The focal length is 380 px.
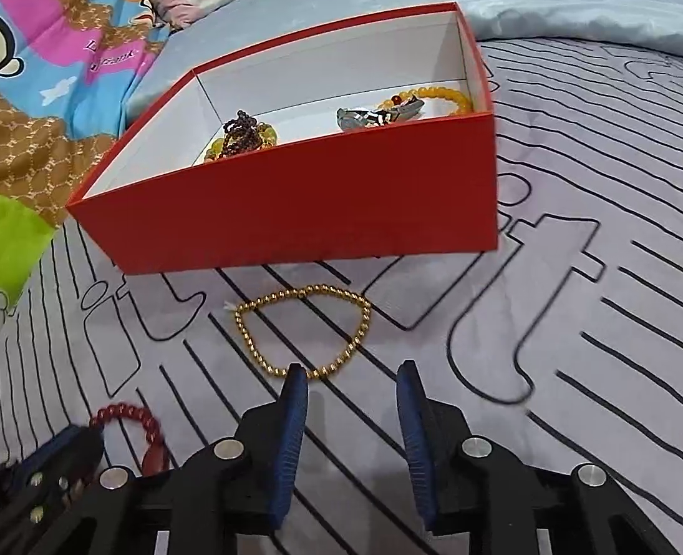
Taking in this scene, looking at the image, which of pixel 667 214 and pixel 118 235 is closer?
pixel 667 214

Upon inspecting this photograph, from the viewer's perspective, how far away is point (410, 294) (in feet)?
0.52

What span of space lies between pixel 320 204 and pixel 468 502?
11.9cm

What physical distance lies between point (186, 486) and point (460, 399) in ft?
0.31

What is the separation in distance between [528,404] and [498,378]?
0.58 inches

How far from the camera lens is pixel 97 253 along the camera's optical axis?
26.2 centimetres

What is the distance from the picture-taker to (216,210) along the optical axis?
0.539ft

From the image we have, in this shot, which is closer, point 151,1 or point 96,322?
point 96,322

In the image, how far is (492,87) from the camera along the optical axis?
243 mm

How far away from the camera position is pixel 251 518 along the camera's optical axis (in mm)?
63

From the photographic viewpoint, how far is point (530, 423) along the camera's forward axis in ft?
0.37

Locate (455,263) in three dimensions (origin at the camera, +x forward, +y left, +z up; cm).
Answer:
(16.0, -4.9, 0.6)

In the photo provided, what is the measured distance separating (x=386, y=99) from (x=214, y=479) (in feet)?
0.89

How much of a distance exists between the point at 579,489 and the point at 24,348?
13.46 inches

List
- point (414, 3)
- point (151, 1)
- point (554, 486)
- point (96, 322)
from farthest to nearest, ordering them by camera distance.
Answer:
1. point (151, 1)
2. point (414, 3)
3. point (96, 322)
4. point (554, 486)

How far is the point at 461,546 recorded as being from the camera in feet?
0.31

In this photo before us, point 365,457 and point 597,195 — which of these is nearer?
point 365,457

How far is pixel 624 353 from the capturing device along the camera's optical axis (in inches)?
4.41

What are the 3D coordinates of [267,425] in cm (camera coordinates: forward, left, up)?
(8.9, 1.8, -3.6)

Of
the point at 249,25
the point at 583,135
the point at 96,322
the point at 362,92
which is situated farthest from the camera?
the point at 249,25

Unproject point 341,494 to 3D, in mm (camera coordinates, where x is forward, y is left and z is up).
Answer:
(118, 0, -74)

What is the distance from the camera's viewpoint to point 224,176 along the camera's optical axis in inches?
5.76

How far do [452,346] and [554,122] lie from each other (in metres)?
0.16
